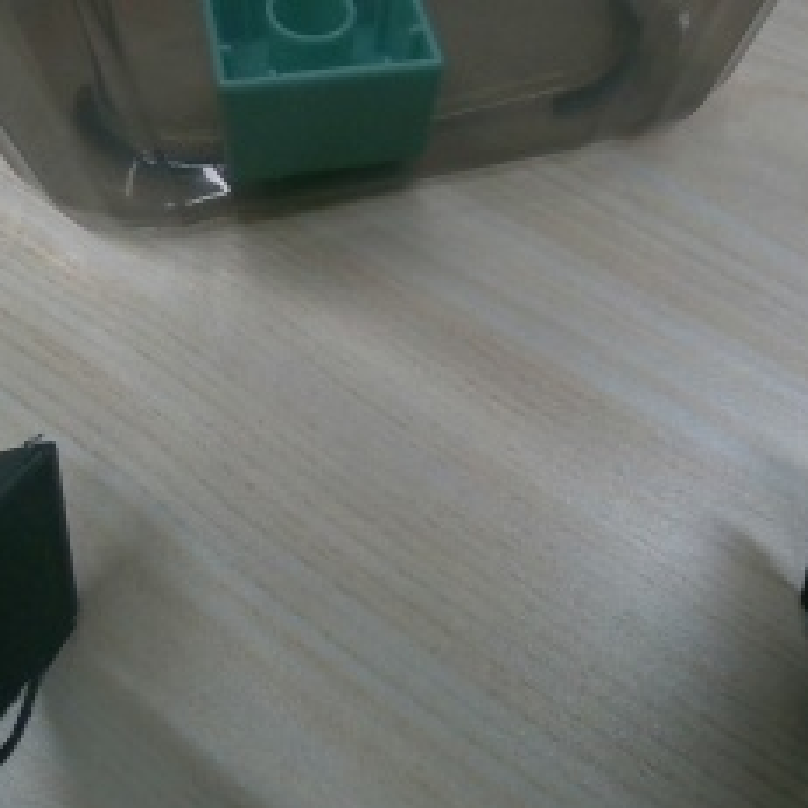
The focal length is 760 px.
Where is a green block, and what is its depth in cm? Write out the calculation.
Location: (327, 61)
Edges: (217, 93), (442, 60)
Apparent size = √((442 - 217)² + (93 - 60)²) = 227 px
Actual size ≈ 3.1 cm
Depth = focal length × actual size / apparent size = 760 × 3.1 / 227 = 10.4 cm
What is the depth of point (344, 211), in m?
0.127
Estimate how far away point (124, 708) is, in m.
0.091
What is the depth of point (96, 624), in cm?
9.6
